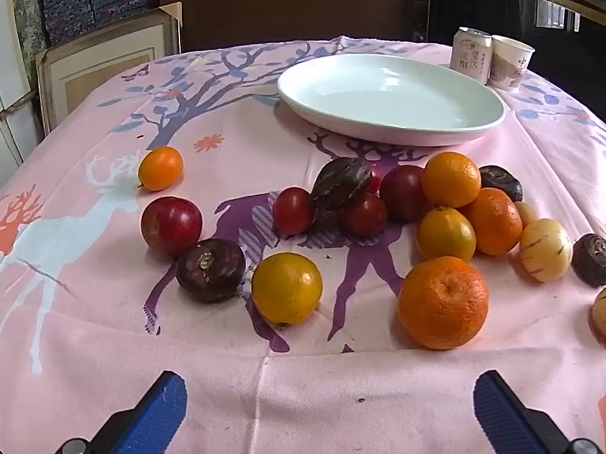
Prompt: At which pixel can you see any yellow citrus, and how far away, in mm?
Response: (286, 288), 170 millimeters

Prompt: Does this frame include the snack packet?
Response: no

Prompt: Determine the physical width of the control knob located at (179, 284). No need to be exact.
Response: There isn't a control knob in this view.

